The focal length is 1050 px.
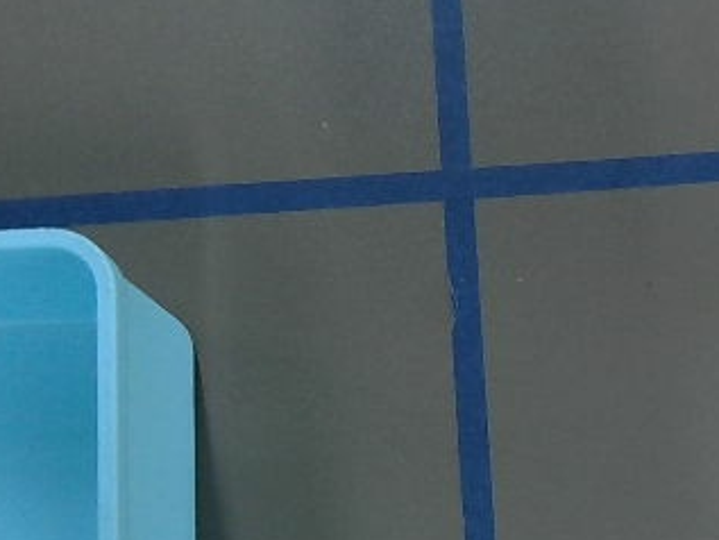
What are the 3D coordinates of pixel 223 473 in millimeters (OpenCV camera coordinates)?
(-45, 67, 348)

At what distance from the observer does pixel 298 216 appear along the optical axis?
358 mm

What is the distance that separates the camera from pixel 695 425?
1.097 ft

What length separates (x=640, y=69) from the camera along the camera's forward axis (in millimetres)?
353

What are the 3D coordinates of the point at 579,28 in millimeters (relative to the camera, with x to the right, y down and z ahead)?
(75, -82, 357)

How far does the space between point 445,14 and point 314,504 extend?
0.559ft

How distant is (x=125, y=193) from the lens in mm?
365

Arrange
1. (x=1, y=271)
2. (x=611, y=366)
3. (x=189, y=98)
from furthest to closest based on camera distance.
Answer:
(x=189, y=98) → (x=611, y=366) → (x=1, y=271)

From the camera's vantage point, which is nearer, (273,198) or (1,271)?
(1,271)

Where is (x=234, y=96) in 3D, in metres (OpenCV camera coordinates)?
(-0.041, -0.058, 0.366)

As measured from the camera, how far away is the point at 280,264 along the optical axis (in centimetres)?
35.6

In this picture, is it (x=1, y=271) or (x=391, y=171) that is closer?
(x=1, y=271)

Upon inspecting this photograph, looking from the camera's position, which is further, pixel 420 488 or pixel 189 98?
pixel 189 98

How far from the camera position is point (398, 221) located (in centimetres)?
35.4

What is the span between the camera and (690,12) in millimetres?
354

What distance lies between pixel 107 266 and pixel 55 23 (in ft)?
0.511

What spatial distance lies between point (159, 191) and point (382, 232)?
7.5 cm

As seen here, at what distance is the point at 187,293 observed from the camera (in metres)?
0.357

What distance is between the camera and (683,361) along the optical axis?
0.338 m

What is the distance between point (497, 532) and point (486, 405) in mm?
42

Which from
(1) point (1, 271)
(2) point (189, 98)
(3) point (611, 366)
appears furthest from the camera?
(2) point (189, 98)

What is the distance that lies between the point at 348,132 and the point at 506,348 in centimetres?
9.0

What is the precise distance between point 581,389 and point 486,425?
0.034m
